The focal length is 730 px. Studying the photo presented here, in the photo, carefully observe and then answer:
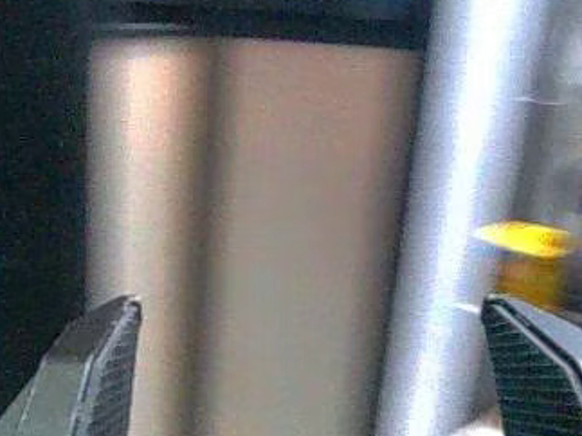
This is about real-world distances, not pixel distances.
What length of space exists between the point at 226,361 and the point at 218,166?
0.281 meters

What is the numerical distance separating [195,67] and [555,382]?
83.1cm

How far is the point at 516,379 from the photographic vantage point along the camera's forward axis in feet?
0.311

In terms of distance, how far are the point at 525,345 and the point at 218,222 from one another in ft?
2.875

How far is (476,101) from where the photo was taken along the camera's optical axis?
113.2cm

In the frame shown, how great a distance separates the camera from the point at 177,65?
860mm

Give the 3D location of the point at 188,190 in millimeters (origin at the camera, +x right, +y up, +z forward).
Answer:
(-130, 35, 921)

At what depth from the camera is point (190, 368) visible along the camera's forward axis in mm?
1008

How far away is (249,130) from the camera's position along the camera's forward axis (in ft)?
3.073

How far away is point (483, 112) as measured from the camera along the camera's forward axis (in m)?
1.151

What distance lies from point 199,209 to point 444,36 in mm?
421

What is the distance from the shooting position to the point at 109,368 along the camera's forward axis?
3.48 inches

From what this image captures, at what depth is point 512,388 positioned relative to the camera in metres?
0.101

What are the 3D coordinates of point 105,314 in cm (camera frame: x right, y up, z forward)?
(-2.6, -1.4, 10.2)

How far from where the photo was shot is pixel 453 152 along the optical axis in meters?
1.128

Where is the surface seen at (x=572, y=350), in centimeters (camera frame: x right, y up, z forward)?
(3.5, -1.6, 9.3)
